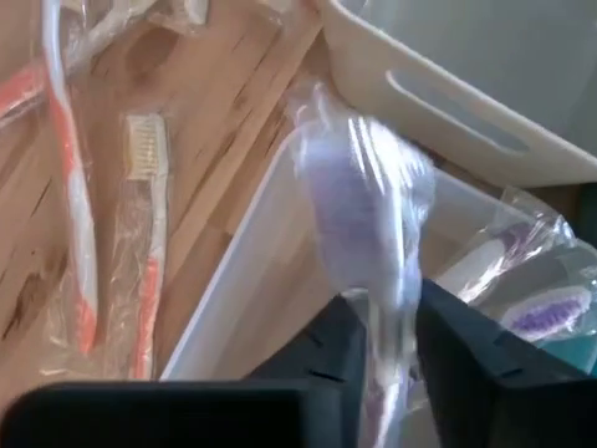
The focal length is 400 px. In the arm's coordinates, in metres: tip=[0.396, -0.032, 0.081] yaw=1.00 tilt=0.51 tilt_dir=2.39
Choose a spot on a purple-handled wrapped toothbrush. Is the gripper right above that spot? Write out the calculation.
Purple-handled wrapped toothbrush: at (361, 212)
Going straight down, the gripper lands at: (395, 291)
Gap right in the image ≈ -0.010 m
Gap up in the image ≈ 0.021 m
Image right, in the arm's axes = (cos(yaw), sin(yaw)) = (cos(1.00), sin(1.00)) = (0.540, 0.841)
Image up, in the arm's axes = (-sin(yaw), cos(yaw)) = (-0.841, 0.540)
Move = gap right × image right + gap up × image up = -0.010 × (0.540, 0.841) + 0.021 × (-0.841, 0.540) = (-0.023, 0.003) m
Goal = tip + move = (0.396, -0.032) + (-0.023, 0.003) = (0.373, -0.029) m
Distance to move = √((-0.023)² + 0.003²) = 0.023 m
Lined up (within 0.02 m)? 0.023 ≥ 0.02, so no
